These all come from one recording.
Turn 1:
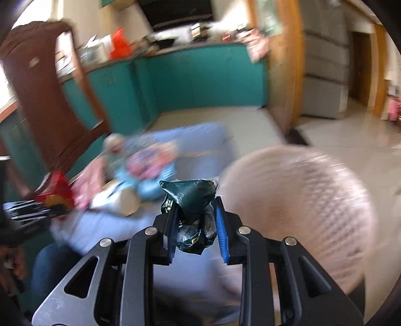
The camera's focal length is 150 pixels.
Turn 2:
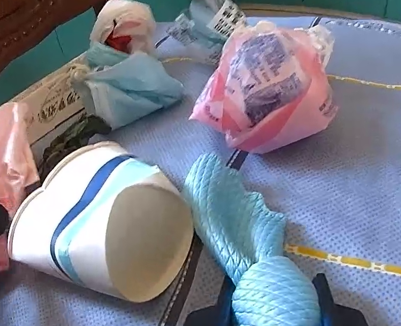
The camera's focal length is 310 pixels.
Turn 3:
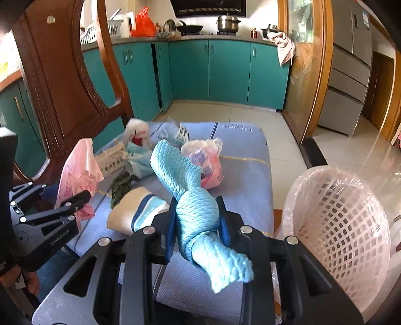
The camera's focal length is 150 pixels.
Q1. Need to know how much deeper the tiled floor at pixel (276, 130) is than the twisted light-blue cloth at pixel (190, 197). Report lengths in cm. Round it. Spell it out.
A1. One hundred twelve centimetres

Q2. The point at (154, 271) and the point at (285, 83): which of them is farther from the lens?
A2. The point at (285, 83)

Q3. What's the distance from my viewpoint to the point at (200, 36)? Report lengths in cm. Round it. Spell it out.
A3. One hundred thirteen centimetres

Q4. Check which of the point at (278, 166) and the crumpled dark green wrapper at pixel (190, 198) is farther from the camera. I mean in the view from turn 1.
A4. The point at (278, 166)

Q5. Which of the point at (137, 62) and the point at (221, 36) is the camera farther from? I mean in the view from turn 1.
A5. The point at (221, 36)

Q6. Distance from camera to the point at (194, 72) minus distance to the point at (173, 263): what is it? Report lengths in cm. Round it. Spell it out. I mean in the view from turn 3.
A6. One hundred twenty-five centimetres

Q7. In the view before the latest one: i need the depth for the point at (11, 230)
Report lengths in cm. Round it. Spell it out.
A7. Fifteen centimetres

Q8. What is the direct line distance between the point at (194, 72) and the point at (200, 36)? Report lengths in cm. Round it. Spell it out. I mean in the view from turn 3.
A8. Forty-one centimetres

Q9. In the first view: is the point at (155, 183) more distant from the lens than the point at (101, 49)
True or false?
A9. False

